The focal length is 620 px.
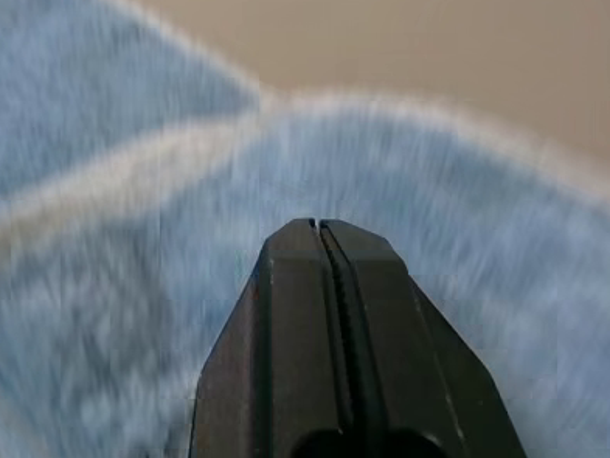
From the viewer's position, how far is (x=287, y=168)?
124mm

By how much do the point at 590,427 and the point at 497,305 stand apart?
2.2 cm

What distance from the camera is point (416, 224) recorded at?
118mm

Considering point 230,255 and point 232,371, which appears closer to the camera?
point 232,371

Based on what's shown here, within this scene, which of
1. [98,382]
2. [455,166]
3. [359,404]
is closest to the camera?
[359,404]

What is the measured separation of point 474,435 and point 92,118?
0.351 ft

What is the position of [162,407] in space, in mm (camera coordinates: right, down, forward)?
(-20, 25, 87)

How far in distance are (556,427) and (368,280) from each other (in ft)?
0.132

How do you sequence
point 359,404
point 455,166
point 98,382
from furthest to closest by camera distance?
point 455,166
point 98,382
point 359,404

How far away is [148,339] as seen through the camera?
94 mm

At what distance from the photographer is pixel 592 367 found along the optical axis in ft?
0.326

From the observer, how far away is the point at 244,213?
116 mm

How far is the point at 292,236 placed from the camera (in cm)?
8.6

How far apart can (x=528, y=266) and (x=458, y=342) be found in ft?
0.153

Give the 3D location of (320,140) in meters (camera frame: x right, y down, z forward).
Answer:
(0.003, -0.019, 0.128)

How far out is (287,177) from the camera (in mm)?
122

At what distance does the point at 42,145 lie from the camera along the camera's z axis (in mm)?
127

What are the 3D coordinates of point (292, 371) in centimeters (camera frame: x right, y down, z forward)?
(-0.1, 1.5, 6.4)

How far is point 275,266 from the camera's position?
7.7 cm

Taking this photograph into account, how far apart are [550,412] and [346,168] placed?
0.183 ft

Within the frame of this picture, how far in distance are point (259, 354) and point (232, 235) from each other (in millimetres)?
47

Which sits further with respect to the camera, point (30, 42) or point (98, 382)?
point (30, 42)

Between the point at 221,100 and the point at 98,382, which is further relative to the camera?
the point at 221,100
